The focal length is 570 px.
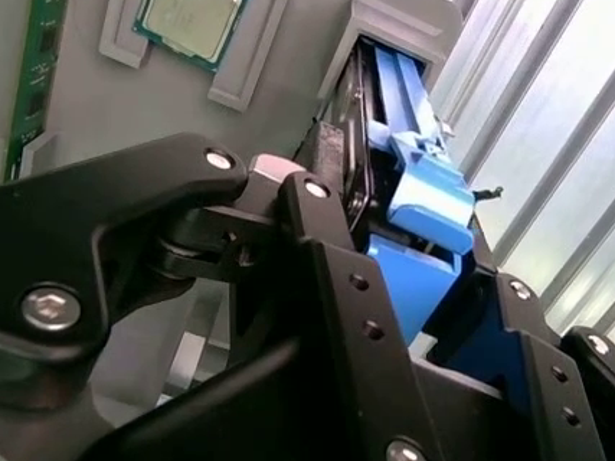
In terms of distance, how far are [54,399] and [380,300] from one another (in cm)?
4.6

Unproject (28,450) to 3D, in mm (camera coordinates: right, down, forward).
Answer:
(-30, 24, 63)

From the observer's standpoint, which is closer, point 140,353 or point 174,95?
point 174,95

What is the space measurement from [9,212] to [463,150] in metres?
0.225

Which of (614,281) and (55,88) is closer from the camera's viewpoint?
(55,88)

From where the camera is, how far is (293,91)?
25.2 cm

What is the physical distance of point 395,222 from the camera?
0.105 m

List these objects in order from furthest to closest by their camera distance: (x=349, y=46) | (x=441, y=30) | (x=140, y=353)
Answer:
(x=140, y=353) → (x=441, y=30) → (x=349, y=46)

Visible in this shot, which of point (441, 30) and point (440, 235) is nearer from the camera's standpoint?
point (440, 235)

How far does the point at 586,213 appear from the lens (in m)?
0.280

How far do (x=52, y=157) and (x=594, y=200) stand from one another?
266 mm

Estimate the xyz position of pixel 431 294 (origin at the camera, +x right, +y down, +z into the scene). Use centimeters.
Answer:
(2.6, 1.3, 11.7)

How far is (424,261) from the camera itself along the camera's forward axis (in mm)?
112

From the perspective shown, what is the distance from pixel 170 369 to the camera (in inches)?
13.82

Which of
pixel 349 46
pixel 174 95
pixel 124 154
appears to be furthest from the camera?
pixel 174 95

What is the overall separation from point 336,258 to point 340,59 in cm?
13.5

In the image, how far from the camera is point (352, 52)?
0.677ft

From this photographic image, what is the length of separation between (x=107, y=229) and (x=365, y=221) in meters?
0.050

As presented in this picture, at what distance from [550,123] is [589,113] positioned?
0.059 ft

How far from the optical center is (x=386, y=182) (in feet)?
0.380

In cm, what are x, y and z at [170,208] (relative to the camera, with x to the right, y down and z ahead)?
(-2.3, -0.4, 9.7)

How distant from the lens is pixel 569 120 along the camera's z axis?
0.842ft

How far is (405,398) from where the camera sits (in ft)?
0.231
